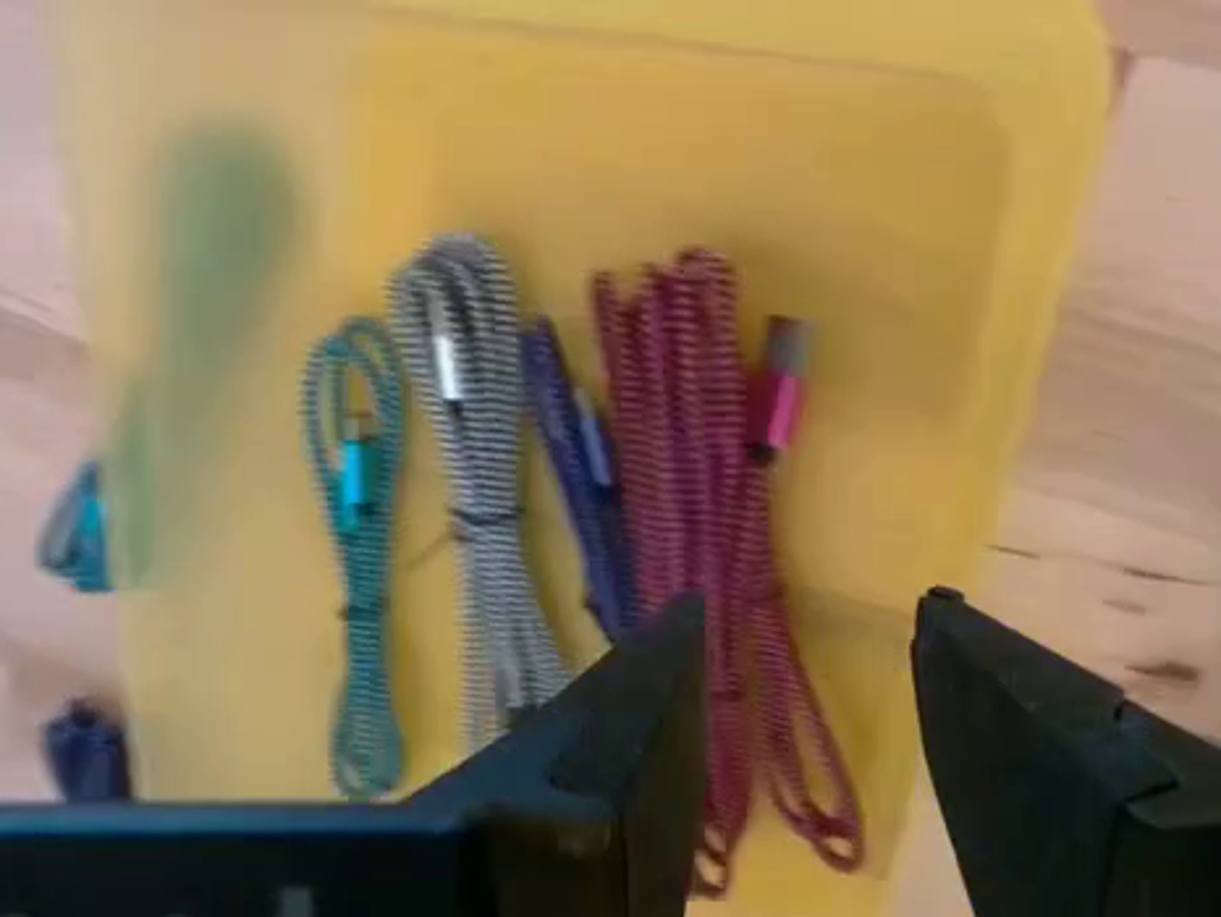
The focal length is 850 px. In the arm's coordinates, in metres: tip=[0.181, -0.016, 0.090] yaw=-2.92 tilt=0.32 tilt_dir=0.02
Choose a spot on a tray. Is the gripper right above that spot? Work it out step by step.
Tray: pixel (960, 313)
Spot straight below the gripper: (914, 443)
Gap right in the image ≈ 0.008 m
Gap up in the image ≈ 0.030 m
Image right, in the arm's axes = (cos(yaw), sin(yaw)) = (cos(-2.92), sin(-2.92)) = (-0.976, -0.220)
Image up, in the arm's axes = (-sin(yaw), cos(yaw)) = (0.220, -0.976)
Move = gap right × image right + gap up × image up = 0.008 × (-0.976, -0.220) + 0.030 × (0.220, -0.976) = (-0.001, -0.031) m
New position = tip + move = (0.181, -0.016) + (-0.001, -0.031) = (0.180, -0.047) m
Length of the move = √((-0.001)² + (-0.031)²) = 0.031 m
Lined up (within 0.02 m)? 0.031 ≥ 0.02, so no
